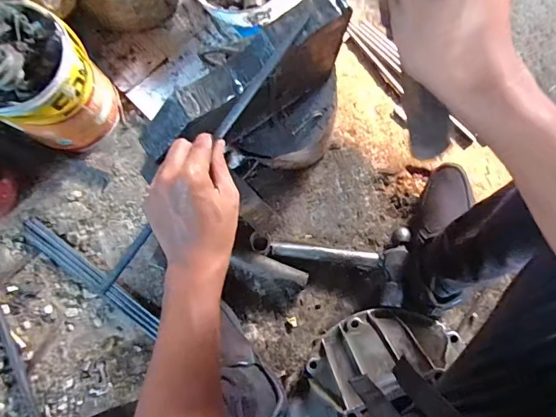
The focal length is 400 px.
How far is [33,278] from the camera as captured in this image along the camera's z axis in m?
0.758

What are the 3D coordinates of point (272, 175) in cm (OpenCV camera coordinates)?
(-0.7, -6.1, 75.6)

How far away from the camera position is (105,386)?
71.7 cm

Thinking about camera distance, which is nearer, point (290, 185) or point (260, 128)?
point (260, 128)

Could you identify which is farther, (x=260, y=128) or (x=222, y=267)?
(x=260, y=128)

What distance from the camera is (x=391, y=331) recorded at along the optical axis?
23.90 inches

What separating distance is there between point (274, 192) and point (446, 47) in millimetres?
554

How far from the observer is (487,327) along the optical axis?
0.380m

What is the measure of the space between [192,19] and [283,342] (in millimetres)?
653

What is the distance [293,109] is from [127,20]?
1.323 ft

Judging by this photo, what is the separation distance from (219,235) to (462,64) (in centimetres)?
23.8

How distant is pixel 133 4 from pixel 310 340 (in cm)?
66.8

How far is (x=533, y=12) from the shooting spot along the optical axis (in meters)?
0.797

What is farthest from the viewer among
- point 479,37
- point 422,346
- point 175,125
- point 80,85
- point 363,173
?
point 363,173

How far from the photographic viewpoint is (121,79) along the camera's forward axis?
822 mm

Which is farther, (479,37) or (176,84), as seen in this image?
(176,84)

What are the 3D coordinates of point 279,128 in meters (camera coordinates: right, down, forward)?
(0.005, -0.117, 0.597)

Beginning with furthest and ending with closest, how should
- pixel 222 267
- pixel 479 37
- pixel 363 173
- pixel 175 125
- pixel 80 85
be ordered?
pixel 363 173
pixel 80 85
pixel 175 125
pixel 222 267
pixel 479 37

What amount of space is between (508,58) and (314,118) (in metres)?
0.378

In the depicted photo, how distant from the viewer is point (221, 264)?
1.196 feet

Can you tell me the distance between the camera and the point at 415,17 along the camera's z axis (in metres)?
0.210

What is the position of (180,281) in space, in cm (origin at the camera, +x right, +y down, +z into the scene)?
(-7.9, 6.2, 34.2)

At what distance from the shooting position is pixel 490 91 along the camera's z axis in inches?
8.65
